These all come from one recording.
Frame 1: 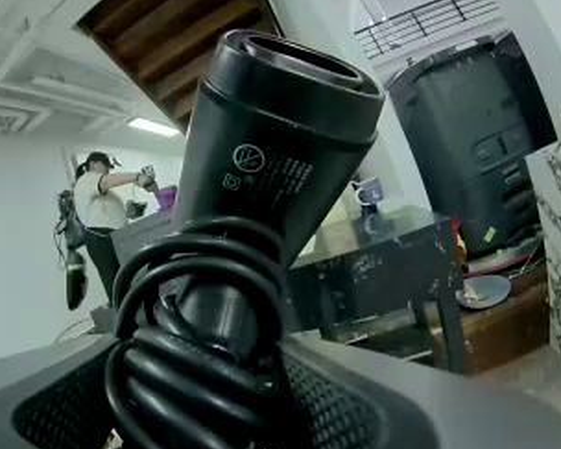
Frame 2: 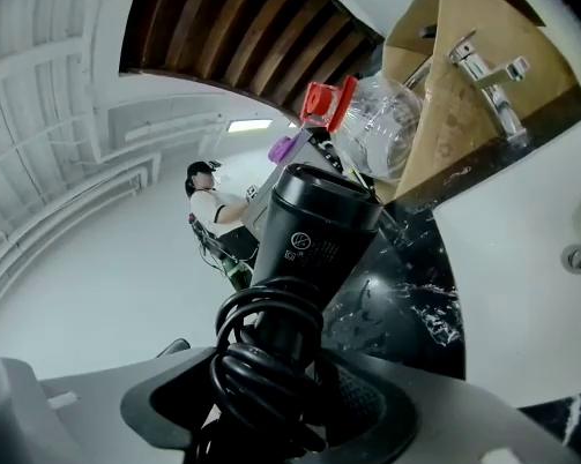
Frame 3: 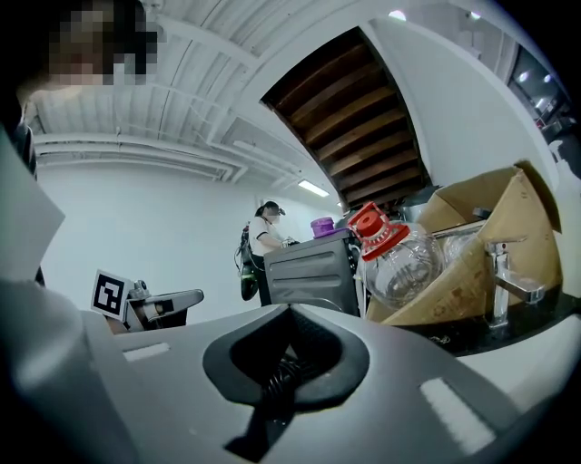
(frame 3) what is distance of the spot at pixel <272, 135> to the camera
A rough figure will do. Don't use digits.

One hundred fifty-five centimetres.

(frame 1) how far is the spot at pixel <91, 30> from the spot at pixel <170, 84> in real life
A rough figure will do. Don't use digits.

Eighty-one centimetres.

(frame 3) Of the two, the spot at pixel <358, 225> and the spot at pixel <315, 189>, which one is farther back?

The spot at pixel <315, 189>.

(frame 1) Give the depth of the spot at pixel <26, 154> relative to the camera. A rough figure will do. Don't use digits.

One hundred eighty-nine centimetres.

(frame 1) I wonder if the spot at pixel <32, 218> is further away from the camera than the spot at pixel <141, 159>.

No.

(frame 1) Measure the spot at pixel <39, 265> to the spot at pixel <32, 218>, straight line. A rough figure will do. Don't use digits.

Forty-three centimetres.

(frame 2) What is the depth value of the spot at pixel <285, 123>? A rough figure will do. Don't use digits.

Four hundred five centimetres.

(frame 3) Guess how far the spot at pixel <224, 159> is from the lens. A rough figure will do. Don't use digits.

One hundred fifty-nine centimetres.

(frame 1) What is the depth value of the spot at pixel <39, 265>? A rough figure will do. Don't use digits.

One hundred eighty-two centimetres.

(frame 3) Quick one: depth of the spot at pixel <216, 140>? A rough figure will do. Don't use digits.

One hundred thirty-seven centimetres.

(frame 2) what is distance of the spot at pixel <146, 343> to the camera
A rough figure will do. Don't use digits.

One hundred six centimetres.

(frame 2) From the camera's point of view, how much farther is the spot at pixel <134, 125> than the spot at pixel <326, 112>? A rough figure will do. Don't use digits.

Ninety-one centimetres.

